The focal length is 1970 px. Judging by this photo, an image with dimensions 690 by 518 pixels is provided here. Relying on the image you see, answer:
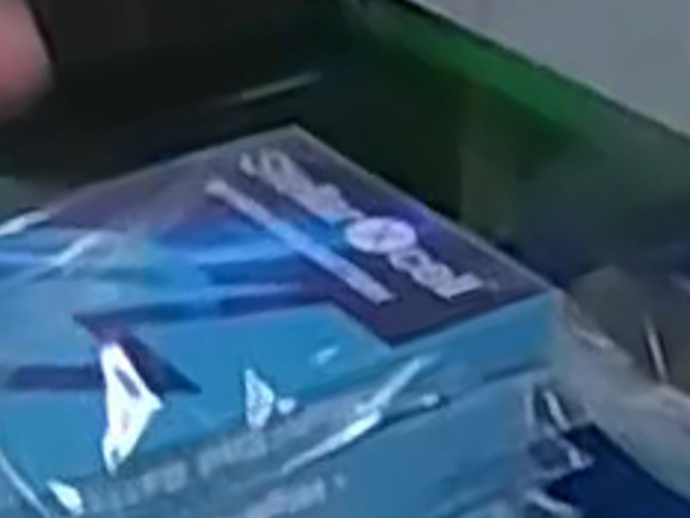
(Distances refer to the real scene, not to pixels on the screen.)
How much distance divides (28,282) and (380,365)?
0.204 ft

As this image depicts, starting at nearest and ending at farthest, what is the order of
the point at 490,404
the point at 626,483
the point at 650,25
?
the point at 490,404
the point at 650,25
the point at 626,483

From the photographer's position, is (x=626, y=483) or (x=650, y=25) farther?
(x=626, y=483)

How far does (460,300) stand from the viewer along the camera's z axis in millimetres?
313

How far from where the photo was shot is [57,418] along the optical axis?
0.948ft

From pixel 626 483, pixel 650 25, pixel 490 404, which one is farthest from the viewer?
pixel 626 483

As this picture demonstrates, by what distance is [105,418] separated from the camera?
11.33 inches

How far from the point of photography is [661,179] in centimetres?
46.4

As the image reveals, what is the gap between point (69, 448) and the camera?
11.15 inches

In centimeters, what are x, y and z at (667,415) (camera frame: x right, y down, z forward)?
(7.7, 3.8, 47.0)

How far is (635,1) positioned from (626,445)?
11.5 centimetres

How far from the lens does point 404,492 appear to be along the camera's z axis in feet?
1.045

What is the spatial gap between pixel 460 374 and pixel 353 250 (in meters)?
0.034

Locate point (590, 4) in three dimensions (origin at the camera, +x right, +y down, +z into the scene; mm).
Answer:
(55, -57, 435)

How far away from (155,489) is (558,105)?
0.681ft

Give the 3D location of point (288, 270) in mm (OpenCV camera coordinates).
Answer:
(-9, 2, 325)

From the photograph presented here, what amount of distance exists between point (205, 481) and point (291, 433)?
0.015 meters

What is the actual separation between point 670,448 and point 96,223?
0.187 metres

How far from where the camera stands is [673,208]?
0.483 meters

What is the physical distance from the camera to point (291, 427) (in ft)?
0.959

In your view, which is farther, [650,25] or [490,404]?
[650,25]

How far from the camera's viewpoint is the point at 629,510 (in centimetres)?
50.0
